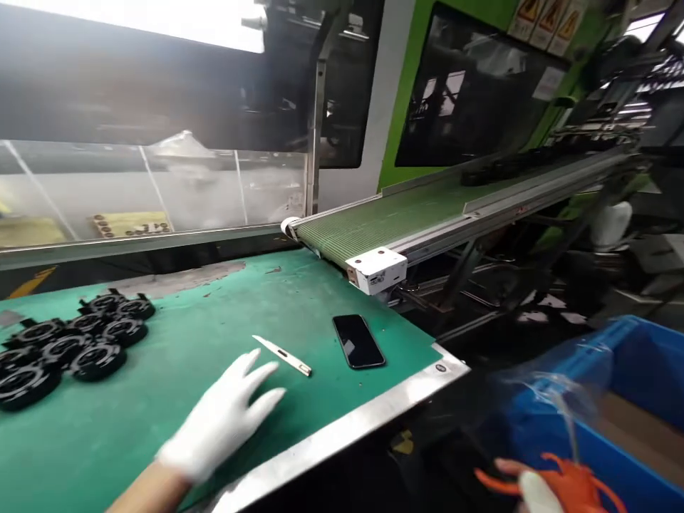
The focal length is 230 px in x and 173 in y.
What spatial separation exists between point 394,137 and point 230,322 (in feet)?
3.344

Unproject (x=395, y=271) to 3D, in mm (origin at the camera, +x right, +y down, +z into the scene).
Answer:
(103, 39, 468)

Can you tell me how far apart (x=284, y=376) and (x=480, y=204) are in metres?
0.676

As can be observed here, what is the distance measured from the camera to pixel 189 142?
20.62 inches

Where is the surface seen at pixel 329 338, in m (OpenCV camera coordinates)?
(-0.030, 0.247, 0.514)

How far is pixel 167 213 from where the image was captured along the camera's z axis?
0.593m

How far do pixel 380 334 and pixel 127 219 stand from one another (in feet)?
2.525

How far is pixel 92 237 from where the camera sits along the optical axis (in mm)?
539

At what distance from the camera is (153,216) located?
1.903 feet

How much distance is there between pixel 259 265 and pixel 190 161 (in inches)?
17.85

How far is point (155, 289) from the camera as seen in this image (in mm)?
612

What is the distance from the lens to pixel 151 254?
0.873 meters

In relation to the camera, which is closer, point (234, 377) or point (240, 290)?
point (234, 377)

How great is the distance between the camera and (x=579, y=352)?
55.6 cm

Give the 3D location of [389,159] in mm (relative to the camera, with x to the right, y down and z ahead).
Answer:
(191, -526, 955)

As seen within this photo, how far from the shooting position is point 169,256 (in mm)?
912

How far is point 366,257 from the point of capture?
47.8 centimetres

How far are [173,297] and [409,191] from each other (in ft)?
2.777

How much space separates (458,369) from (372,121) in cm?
96.9
